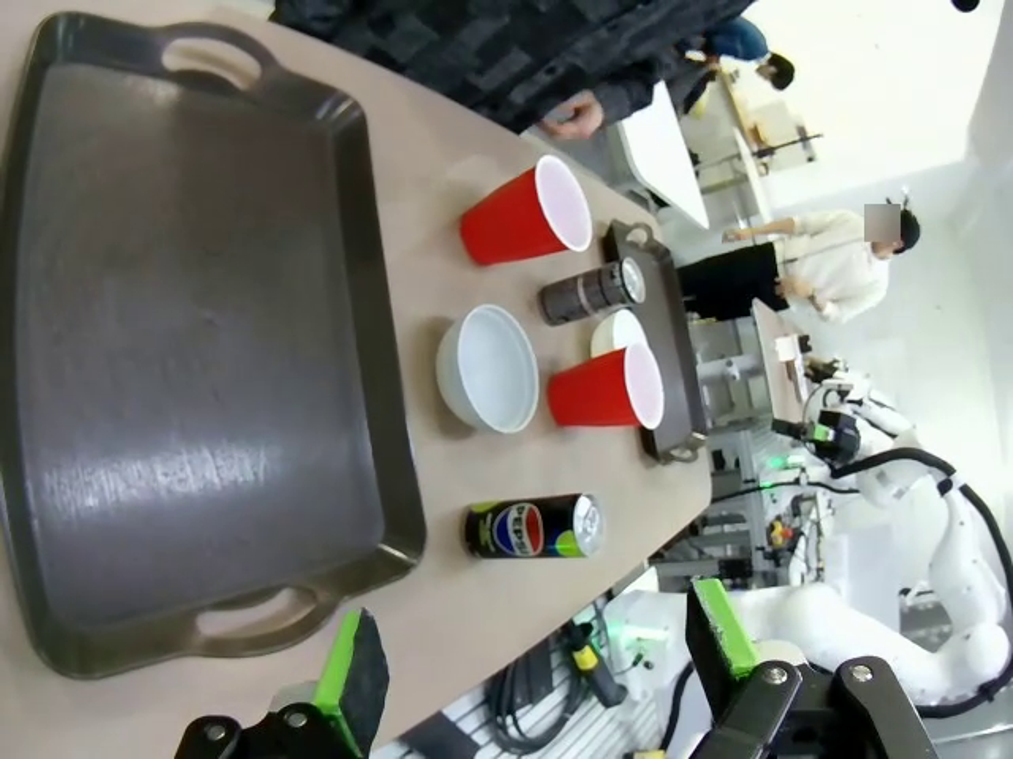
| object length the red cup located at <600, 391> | 138 mm. |
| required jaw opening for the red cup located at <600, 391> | 85 mm. |
